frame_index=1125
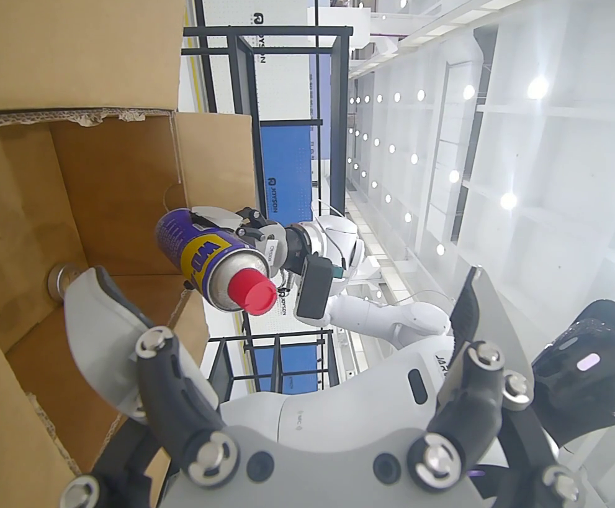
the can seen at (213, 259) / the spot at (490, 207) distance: 5.23 m
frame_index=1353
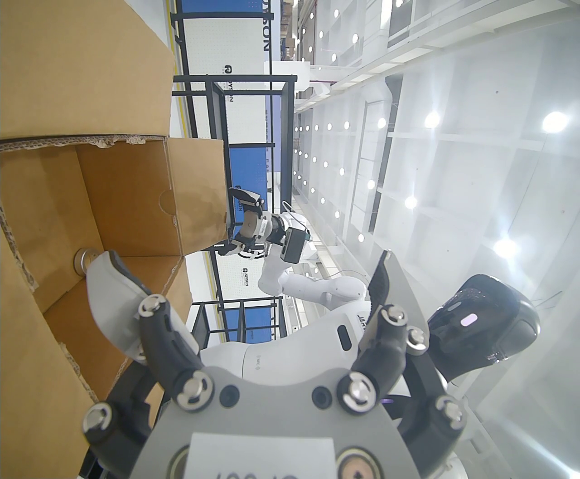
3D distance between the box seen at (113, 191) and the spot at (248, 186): 2.88 m
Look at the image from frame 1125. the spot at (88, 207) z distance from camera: 0.41 m
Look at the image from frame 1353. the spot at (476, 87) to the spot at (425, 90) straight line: 0.91 m
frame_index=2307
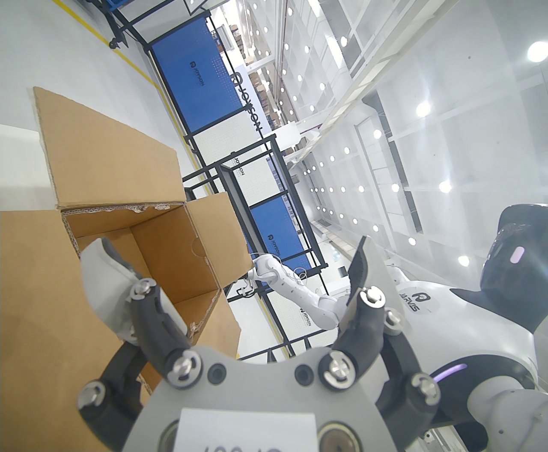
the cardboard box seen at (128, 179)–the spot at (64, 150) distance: 0.09 m
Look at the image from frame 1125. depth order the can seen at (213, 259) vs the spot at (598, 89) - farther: the spot at (598, 89)
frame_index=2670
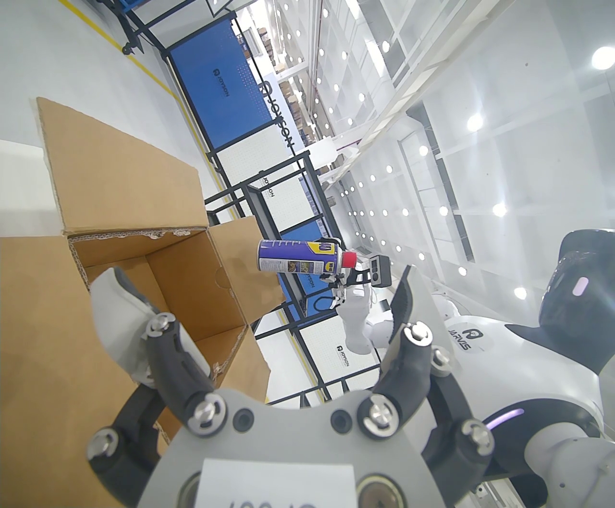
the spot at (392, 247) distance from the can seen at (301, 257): 6.62 m
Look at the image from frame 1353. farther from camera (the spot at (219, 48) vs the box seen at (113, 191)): the spot at (219, 48)
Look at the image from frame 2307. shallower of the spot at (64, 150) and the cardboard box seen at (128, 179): the spot at (64, 150)
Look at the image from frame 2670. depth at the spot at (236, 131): 3.08 m
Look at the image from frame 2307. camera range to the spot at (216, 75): 2.92 m
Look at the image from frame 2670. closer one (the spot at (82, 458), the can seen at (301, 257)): the spot at (82, 458)
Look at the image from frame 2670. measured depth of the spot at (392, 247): 6.46 m
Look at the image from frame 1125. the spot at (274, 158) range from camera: 3.10 m
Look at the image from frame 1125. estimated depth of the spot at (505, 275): 4.30 m
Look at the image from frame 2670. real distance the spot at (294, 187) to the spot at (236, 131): 1.08 m
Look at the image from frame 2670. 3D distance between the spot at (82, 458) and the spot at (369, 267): 0.51 m
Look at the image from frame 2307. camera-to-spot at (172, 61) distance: 2.88 m
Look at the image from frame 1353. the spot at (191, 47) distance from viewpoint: 2.37 m
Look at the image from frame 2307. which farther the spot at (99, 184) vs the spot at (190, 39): the spot at (190, 39)
